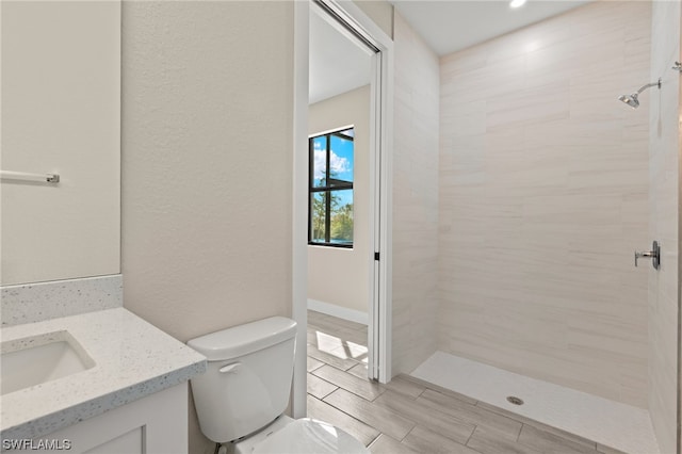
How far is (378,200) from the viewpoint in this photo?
2.23 m

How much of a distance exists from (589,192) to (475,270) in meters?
0.94

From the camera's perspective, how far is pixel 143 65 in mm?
1018

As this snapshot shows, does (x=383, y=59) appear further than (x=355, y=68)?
No

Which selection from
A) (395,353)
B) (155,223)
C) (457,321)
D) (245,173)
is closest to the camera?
(155,223)

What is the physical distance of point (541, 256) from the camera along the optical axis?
2.33 metres

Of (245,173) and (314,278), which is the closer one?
(245,173)

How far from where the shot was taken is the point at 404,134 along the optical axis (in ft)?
7.73

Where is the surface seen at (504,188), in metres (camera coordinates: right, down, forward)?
(1.27, -0.30, 2.48)

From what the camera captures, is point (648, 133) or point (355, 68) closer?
point (648, 133)

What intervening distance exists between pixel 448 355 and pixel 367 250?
4.26 ft

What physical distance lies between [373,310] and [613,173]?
1.80 meters

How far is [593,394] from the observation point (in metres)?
2.13

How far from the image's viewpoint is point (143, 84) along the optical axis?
102 cm

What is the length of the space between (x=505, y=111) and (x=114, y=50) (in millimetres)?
2495

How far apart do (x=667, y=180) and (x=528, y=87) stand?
4.02 feet

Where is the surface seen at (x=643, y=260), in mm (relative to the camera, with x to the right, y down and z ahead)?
(1880, 209, 1993)

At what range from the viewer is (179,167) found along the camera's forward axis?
111 cm

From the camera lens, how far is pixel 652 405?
1807 mm

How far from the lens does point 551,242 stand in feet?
7.52

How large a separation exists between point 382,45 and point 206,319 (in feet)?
6.44

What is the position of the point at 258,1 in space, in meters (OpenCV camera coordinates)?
(-0.34, -0.94, 1.34)

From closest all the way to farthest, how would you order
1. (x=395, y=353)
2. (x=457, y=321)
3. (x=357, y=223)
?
(x=395, y=353) < (x=457, y=321) < (x=357, y=223)
